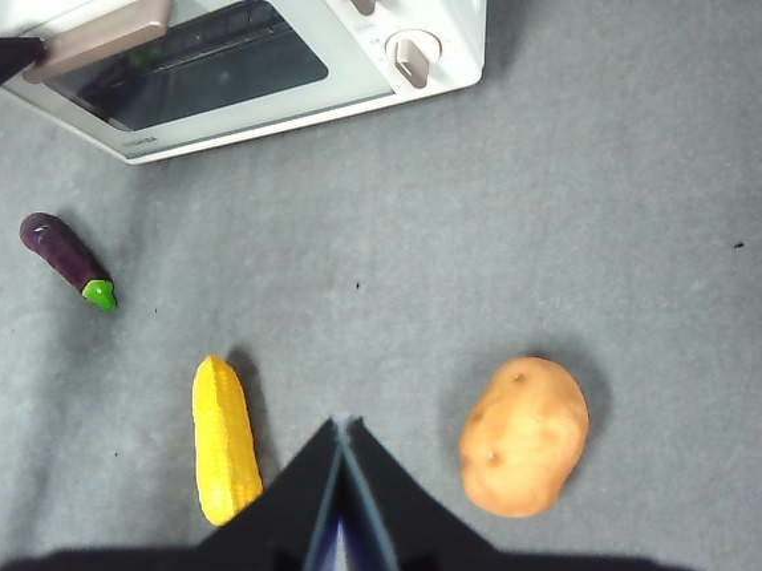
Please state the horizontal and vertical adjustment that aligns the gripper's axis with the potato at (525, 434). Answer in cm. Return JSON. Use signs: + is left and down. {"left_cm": -9.7, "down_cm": 10.5}
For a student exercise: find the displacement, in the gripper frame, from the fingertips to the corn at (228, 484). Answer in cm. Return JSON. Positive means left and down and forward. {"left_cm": 8.5, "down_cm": 19.6, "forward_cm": 24.4}
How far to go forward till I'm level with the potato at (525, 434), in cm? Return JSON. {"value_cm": 16.4}
